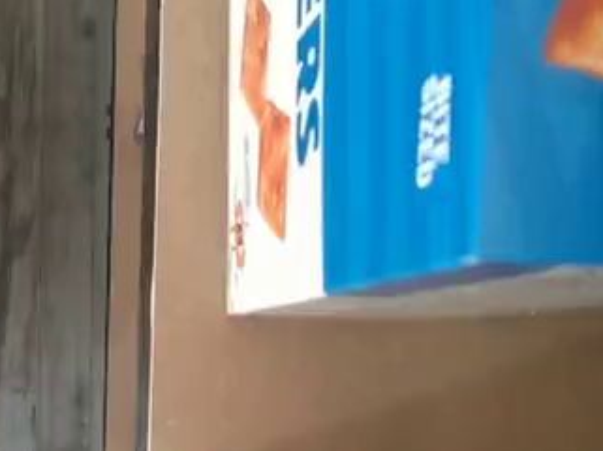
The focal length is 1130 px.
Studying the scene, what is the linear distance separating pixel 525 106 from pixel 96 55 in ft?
3.19

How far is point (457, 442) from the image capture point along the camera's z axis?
33.1 cm

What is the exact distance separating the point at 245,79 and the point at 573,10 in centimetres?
17.3

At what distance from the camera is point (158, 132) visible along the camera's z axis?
1.081ft

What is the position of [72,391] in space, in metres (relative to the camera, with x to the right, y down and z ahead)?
(-0.208, 0.151, 1.016)

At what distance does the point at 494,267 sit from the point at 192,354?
0.20 m

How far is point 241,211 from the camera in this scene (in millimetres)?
293

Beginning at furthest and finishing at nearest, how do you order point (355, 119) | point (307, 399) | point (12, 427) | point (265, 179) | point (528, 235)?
point (12, 427) > point (307, 399) > point (265, 179) > point (355, 119) > point (528, 235)

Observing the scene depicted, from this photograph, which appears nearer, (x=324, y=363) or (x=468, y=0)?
(x=468, y=0)

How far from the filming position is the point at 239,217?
0.973 feet

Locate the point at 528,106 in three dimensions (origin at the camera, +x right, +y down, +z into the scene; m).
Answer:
(0.024, -0.012, 0.119)

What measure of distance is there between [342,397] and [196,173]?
7.7 cm

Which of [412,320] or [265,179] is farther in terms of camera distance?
[412,320]

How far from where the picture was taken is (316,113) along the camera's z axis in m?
0.20

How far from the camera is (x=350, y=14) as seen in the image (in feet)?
0.60

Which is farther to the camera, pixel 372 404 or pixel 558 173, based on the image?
pixel 372 404

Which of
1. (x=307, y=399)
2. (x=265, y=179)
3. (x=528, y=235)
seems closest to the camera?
(x=528, y=235)

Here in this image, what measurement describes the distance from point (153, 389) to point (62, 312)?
728 millimetres

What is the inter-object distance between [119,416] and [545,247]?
34.58 inches

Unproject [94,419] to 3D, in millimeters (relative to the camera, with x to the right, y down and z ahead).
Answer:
(-188, 176, 1017)

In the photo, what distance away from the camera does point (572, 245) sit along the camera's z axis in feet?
0.38

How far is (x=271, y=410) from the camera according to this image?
1.056ft

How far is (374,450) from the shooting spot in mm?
326
